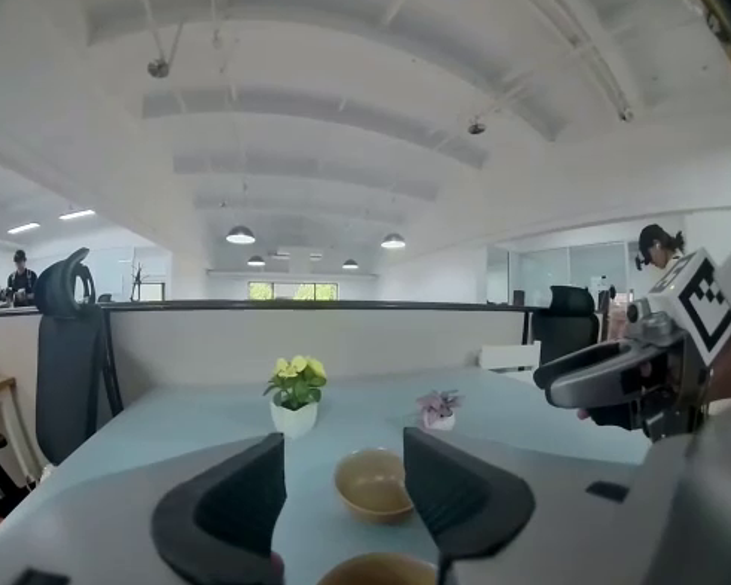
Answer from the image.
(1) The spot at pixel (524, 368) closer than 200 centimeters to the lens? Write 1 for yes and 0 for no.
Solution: 1
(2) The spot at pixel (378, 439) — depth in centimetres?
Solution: It's roughly 36.8 centimeters from the lens.
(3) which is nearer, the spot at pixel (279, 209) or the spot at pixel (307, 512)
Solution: The spot at pixel (307, 512), by the look of it.
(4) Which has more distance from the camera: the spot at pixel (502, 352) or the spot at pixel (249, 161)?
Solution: The spot at pixel (249, 161) lies farther out.
